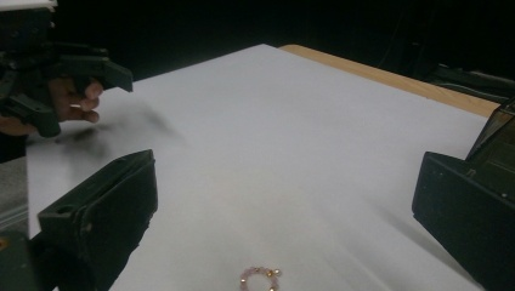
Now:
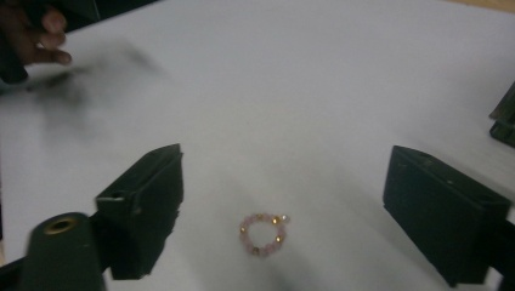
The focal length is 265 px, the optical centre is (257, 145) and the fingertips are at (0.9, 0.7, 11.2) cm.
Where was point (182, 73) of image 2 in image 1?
[192, 135]
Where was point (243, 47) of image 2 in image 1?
[245, 116]
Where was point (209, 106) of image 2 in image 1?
[214, 165]
